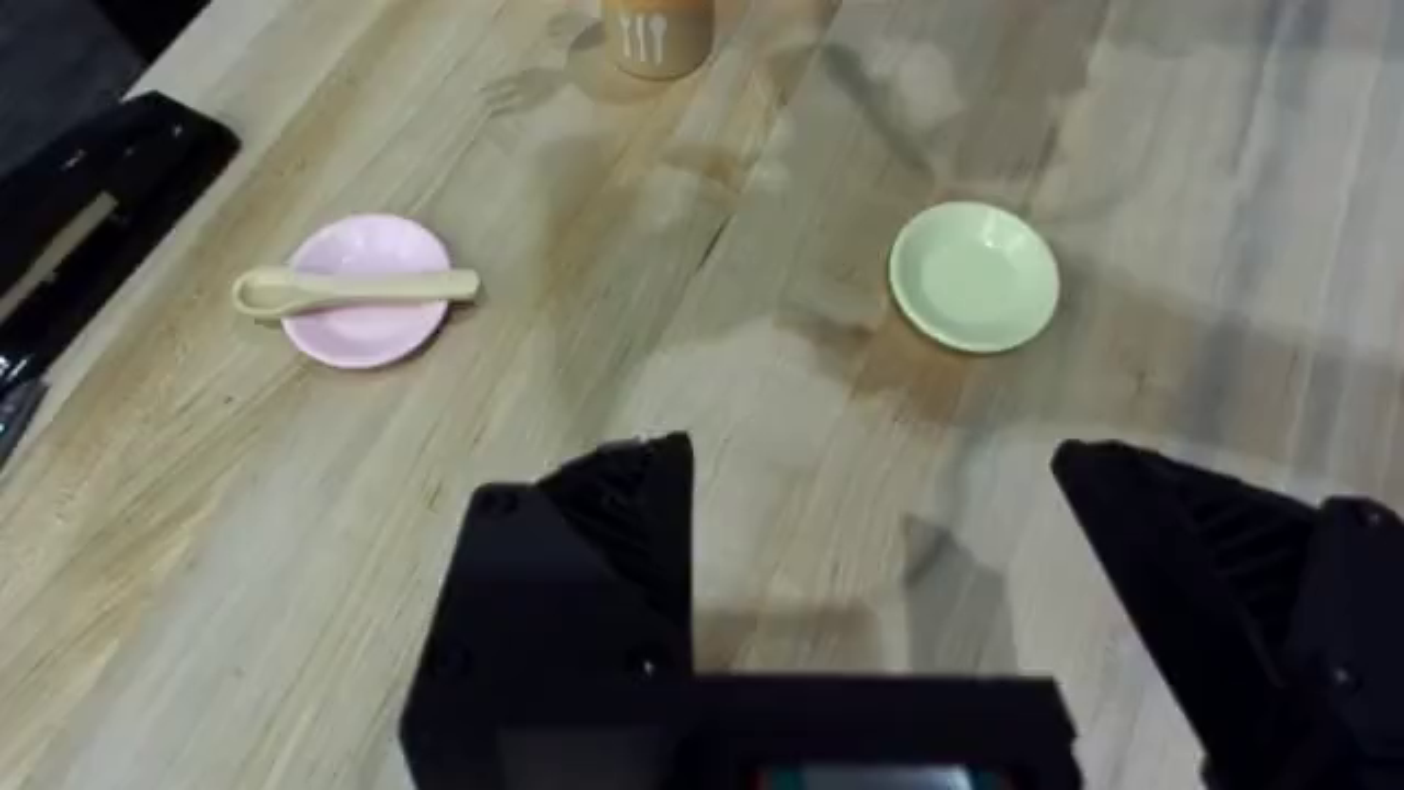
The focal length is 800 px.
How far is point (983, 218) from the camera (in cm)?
38.9
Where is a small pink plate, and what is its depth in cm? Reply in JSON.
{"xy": [378, 336], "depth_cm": 36.7}
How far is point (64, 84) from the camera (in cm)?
130.7
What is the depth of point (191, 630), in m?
0.325
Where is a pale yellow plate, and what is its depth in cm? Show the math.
Location: (975, 275)
Edge pixels: (895, 238), (1052, 317)
Span in pixels = √((1052 − 895)² + (317 − 238)²) = 176 px
True span ≈ 8.1 cm
Distance = focal length × true span / span in pixels = 800 × 8.1 / 176 = 36.8 cm
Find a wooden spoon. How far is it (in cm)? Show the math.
Location: (352, 286)
Edge pixels: (231, 292), (479, 292)
Span in pixels = 479 − 231 = 248 px
True span ≈ 11.3 cm
Distance = focal length × true span / span in pixels = 800 × 11.3 / 248 = 36.5 cm
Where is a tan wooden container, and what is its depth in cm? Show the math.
Location: (657, 31)
Edge pixels: (604, 40), (711, 40)
Span in pixels = 711 − 604 = 107 px
True span ≈ 5.6 cm
Distance = focal length × true span / span in pixels = 800 × 5.6 / 107 = 41.9 cm
